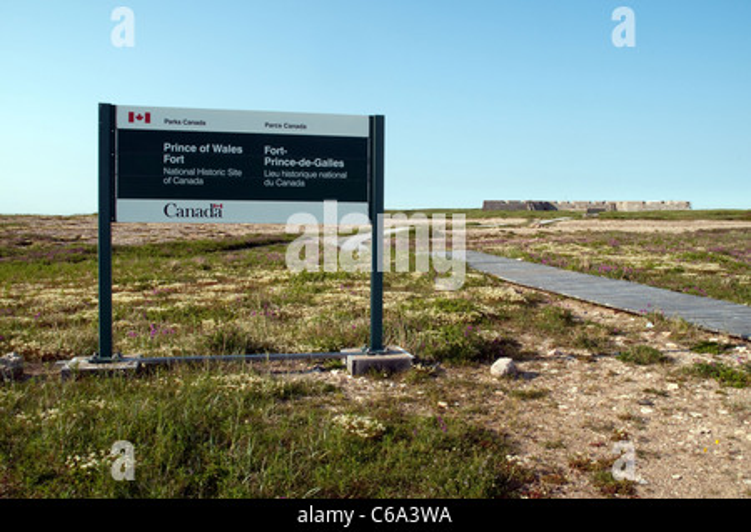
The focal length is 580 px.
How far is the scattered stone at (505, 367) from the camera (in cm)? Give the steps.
Edges: (489, 368), (517, 368)
Actual span ~ 39.6 cm
Span in the image = 517 - 489 = 28 px
Distance = focal length * actual span / span in the image = 580 * 39.6 / 28 = 820.3 cm
